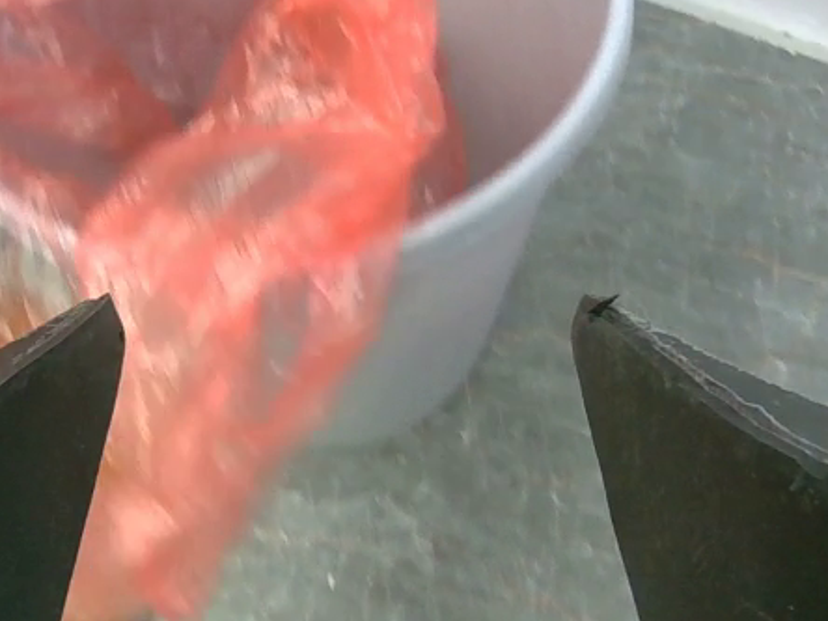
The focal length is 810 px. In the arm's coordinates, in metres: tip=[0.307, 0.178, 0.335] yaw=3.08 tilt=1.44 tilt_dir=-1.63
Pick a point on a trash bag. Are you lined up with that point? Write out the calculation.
Trash bag: at (4, 64)
Going straight down, the gripper lands at: (395, 579)
Offset right in the image ≈ -0.124 m
Offset up in the image ≈ 0.131 m
Image right, in the arm's axes = (cos(yaw), sin(yaw)) = (cos(3.08), sin(3.08)) = (-0.998, 0.062)
Image up, in the arm's axes = (-sin(yaw), cos(yaw)) = (-0.062, -0.998)
Move = offset right * image right + offset up * image up = -0.124 * (-0.998, 0.062) + 0.131 * (-0.062, -0.998) = (0.116, -0.138) m
New position = tip + move = (0.307, 0.178) + (0.116, -0.138) = (0.423, 0.040) m
Distance to move = sqrt(0.116^2 + (-0.138)^2) = 0.180 m
Lined up (within 0.02 m)? 0.180 >= 0.02, so no
